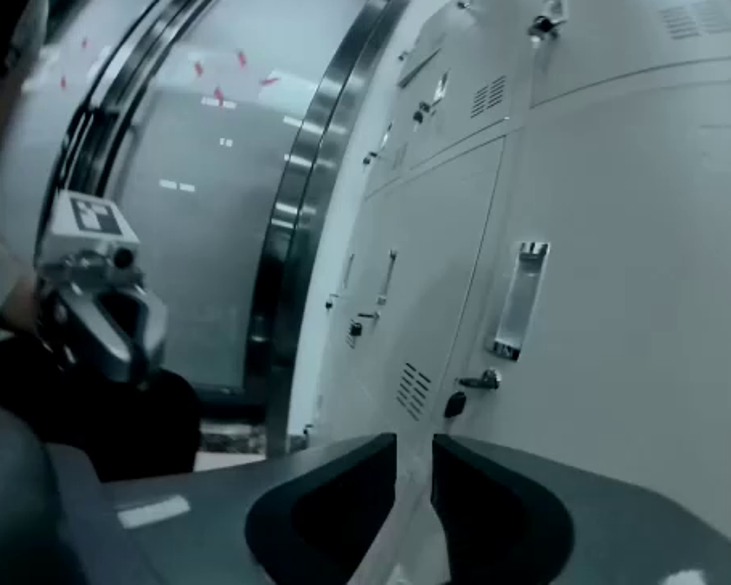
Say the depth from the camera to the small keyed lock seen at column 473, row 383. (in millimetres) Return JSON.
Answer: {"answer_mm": 207}
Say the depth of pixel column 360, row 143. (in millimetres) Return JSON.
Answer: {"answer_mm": 800}
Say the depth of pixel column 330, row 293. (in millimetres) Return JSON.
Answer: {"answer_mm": 820}
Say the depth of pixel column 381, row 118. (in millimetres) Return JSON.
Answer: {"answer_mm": 799}
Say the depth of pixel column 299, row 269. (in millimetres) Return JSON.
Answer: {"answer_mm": 802}
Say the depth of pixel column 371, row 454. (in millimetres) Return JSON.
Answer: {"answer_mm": 77}
